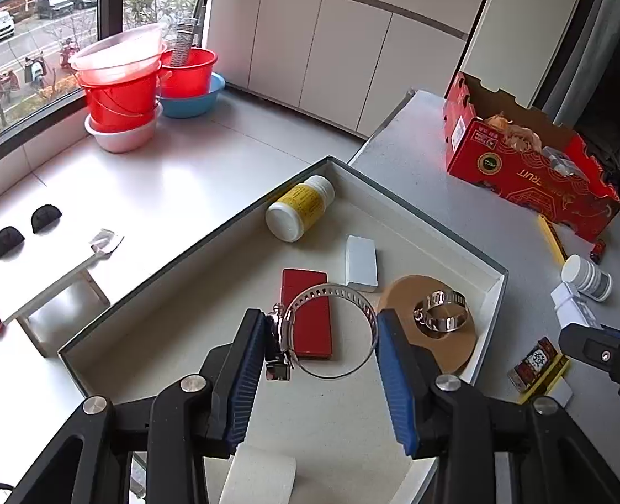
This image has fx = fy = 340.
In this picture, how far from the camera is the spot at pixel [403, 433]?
7.3 centimetres
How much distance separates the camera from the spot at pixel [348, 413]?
20.1 centimetres
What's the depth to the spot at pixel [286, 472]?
13.5 centimetres
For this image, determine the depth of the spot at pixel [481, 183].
41.8 centimetres
